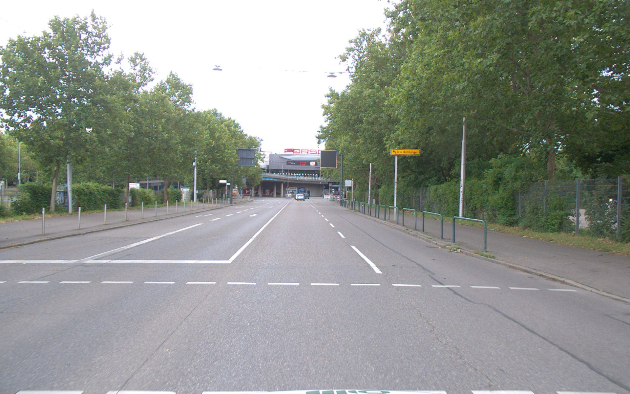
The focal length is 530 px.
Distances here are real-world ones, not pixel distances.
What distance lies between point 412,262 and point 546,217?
36.5 feet

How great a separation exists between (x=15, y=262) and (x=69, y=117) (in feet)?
50.3

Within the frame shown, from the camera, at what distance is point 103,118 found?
27.3m

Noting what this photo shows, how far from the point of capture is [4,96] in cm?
2470

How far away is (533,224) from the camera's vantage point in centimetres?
2247

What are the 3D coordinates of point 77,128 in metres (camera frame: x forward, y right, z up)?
(26.58, -12.16, 3.12)

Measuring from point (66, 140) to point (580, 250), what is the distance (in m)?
24.6

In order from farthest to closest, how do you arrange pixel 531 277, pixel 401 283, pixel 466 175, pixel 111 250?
pixel 466 175 > pixel 111 250 > pixel 531 277 > pixel 401 283

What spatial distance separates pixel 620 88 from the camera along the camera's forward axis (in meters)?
14.3

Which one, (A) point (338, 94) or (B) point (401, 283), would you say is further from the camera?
(A) point (338, 94)

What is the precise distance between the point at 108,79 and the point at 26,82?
4576 mm

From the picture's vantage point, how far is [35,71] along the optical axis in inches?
978

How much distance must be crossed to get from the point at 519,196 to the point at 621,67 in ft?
30.4

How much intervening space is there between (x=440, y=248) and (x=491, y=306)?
29.8 feet

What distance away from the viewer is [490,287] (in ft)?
30.4

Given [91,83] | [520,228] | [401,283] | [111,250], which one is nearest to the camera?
[401,283]

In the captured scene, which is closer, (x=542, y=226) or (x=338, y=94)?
(x=542, y=226)

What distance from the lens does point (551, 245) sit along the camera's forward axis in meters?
16.4

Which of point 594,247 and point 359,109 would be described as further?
point 359,109

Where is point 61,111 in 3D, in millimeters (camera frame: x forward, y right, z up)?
(27136, -13238, 4000)

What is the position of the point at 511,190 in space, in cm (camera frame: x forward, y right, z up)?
(2468, 893, 13)

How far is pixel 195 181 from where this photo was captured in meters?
69.1

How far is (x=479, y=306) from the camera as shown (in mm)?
7553
